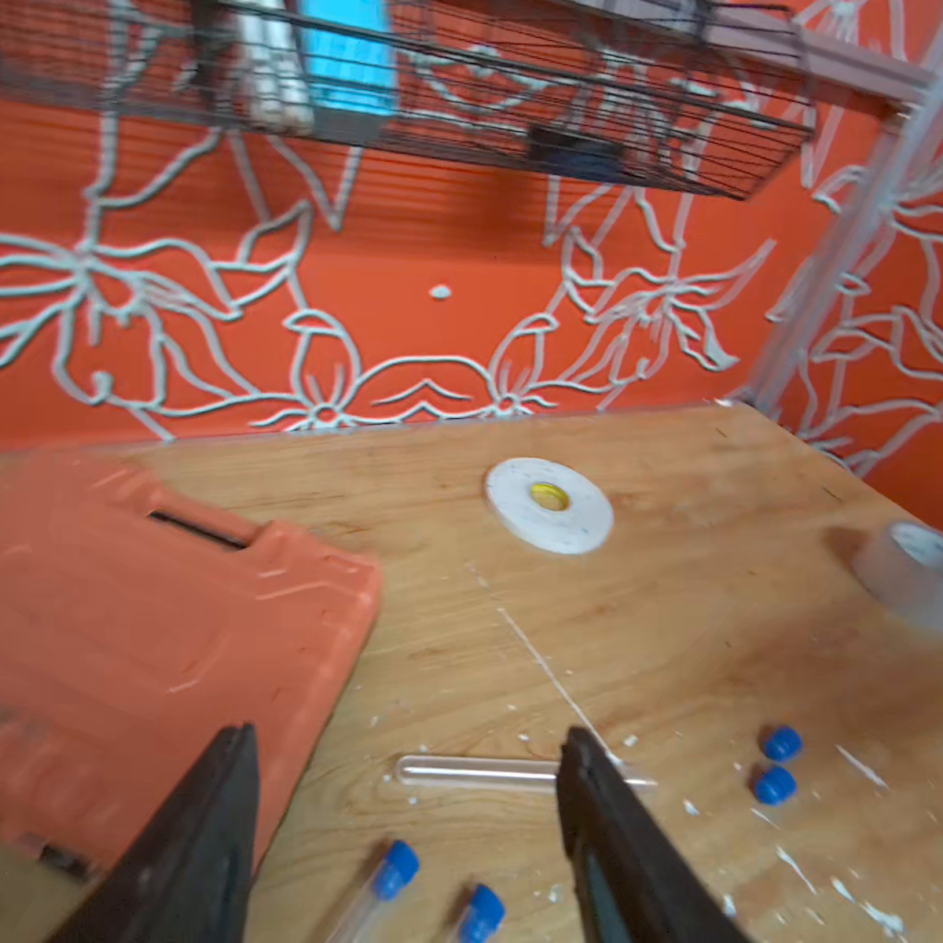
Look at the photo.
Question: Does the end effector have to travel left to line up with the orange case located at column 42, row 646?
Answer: Yes

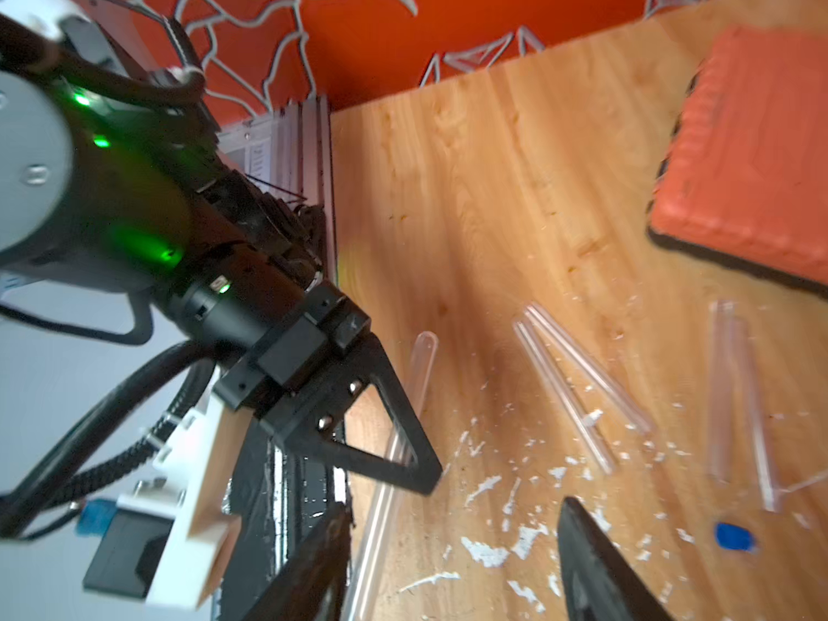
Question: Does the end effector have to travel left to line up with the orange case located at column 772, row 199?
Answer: No

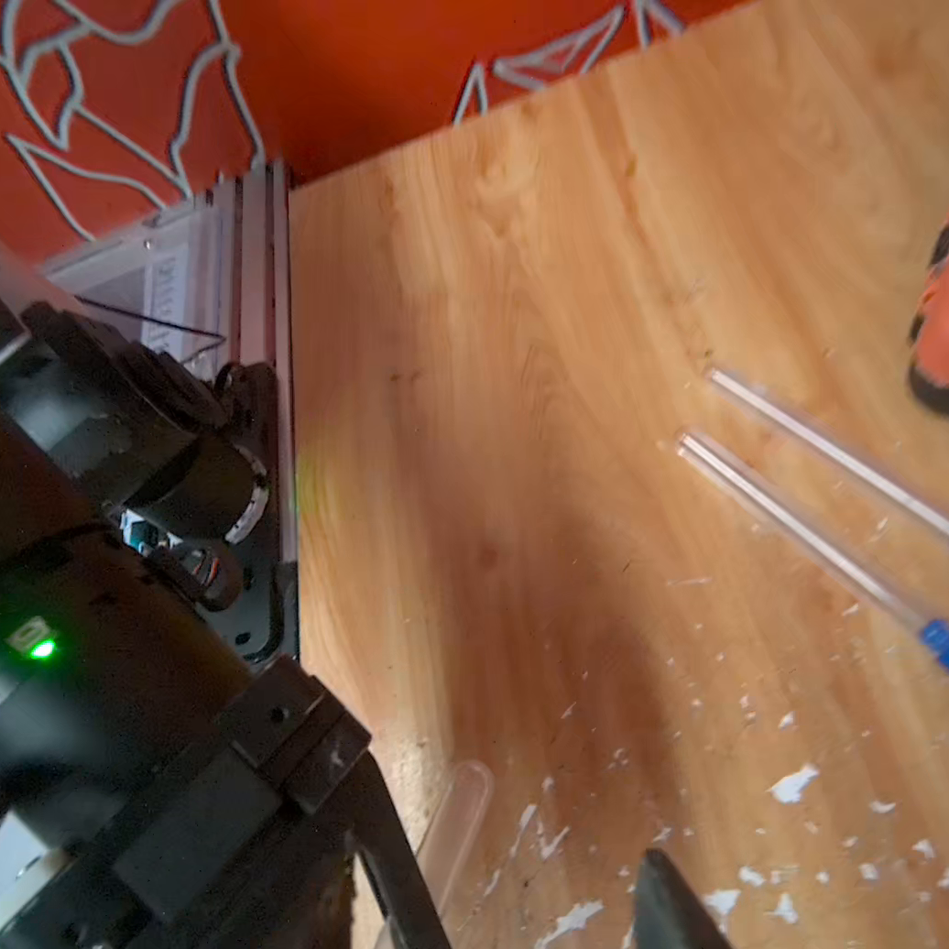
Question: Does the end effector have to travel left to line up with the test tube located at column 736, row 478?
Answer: No

